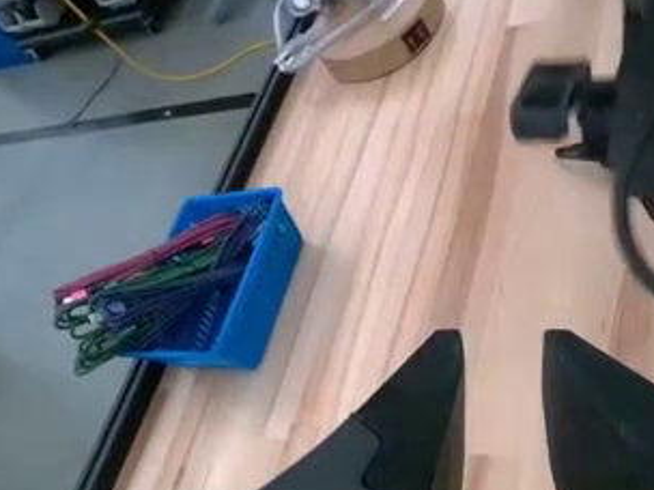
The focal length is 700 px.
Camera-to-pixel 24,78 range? 3.86 metres.
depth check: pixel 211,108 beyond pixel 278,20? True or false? True.
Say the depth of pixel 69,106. 3.40 metres.
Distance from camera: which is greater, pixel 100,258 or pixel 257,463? Pixel 100,258.
